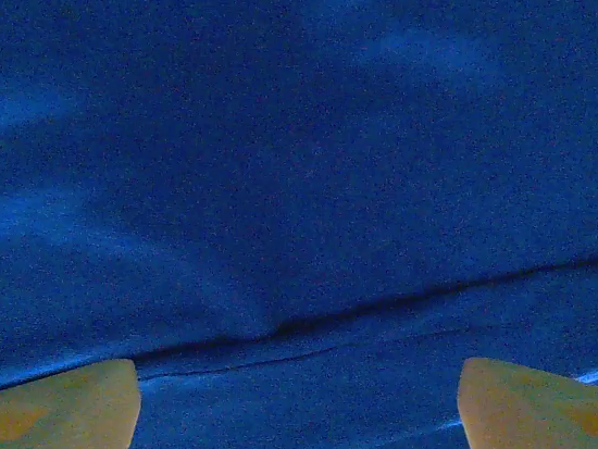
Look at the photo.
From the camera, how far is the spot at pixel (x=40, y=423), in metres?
0.065 m

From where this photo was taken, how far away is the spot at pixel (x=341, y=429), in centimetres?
16.4 cm

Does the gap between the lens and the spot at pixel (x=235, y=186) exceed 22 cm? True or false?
False

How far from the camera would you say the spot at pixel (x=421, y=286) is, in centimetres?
14.1 cm

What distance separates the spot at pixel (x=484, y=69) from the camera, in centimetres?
11.4 cm

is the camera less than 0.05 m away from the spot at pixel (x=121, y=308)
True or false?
False

